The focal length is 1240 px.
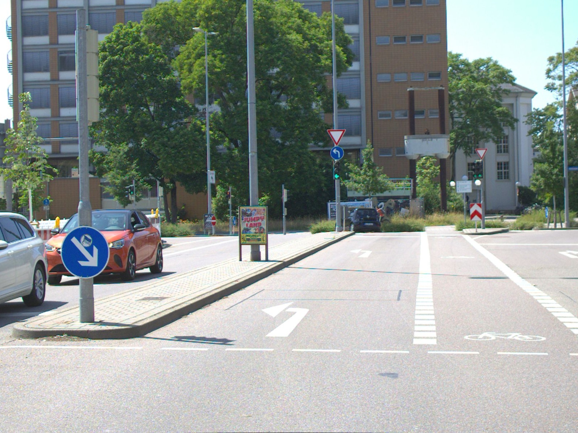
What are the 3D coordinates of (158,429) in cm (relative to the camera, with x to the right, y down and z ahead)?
(-90, 145, 846)

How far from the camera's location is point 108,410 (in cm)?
924

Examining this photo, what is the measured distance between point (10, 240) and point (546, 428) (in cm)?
983

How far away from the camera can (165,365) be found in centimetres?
1165

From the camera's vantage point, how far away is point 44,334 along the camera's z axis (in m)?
13.7

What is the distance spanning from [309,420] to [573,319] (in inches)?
309

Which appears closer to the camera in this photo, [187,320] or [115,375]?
[115,375]

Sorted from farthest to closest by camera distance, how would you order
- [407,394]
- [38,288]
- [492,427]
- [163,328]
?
[38,288], [163,328], [407,394], [492,427]

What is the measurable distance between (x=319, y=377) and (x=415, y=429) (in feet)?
8.24

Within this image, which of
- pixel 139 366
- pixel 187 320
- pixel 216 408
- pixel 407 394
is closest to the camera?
pixel 216 408

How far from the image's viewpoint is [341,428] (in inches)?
336

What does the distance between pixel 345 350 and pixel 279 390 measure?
2.54 metres

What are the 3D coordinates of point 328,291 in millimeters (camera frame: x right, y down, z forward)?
(678, 1253, 20965)

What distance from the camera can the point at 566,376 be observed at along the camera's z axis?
35.9 ft

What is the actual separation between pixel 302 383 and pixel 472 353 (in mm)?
2630

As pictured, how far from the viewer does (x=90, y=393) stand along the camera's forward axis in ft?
32.8

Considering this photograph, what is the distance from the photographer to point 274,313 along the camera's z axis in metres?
16.8

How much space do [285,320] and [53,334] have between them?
343 cm

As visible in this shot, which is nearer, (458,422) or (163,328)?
(458,422)

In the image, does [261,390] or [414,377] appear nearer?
[261,390]

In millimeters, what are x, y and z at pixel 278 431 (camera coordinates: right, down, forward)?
(-72, 1426, 8268)

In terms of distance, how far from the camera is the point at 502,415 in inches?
353

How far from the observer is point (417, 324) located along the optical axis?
15.4 metres
